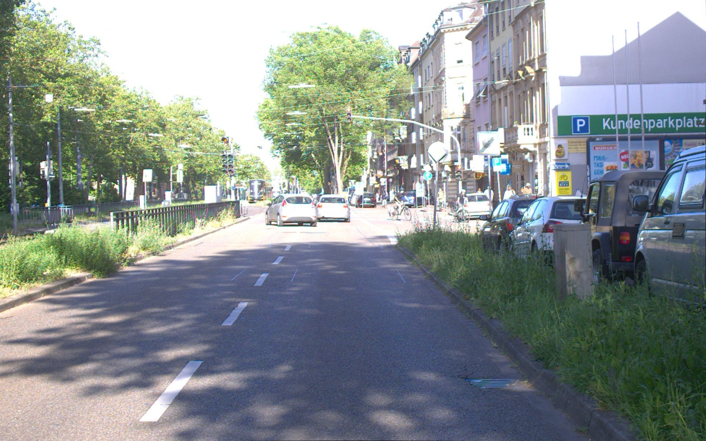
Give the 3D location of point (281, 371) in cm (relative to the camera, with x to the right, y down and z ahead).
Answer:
(-60, 135, 1100)

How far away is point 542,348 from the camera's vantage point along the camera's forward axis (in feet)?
36.1

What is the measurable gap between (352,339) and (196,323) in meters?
2.25

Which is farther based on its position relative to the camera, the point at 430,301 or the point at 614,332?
the point at 430,301

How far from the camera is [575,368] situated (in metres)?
9.68

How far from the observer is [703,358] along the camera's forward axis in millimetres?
7928

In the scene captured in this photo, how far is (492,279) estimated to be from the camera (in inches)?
658

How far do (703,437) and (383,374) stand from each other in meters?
4.74

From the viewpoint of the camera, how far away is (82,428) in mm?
8230

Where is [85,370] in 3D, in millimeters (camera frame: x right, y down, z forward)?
(-2285, 1320, 10848)

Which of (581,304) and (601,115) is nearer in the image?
(581,304)

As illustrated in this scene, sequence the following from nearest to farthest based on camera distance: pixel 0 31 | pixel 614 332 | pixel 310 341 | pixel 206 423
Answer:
1. pixel 206 423
2. pixel 614 332
3. pixel 310 341
4. pixel 0 31

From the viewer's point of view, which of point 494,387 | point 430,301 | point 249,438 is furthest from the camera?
point 430,301

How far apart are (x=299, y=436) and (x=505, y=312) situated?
653 cm

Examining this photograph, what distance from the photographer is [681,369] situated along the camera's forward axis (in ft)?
24.2

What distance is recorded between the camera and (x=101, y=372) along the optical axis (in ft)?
35.5

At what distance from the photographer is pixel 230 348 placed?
12535mm

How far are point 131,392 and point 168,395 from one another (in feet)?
1.05

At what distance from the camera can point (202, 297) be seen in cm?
1817

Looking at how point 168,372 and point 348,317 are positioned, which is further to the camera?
point 348,317

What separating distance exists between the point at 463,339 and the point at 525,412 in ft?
15.1

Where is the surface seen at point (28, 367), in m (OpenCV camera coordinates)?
(-2.82, 1.32, 11.02)

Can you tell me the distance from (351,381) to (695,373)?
3757 mm
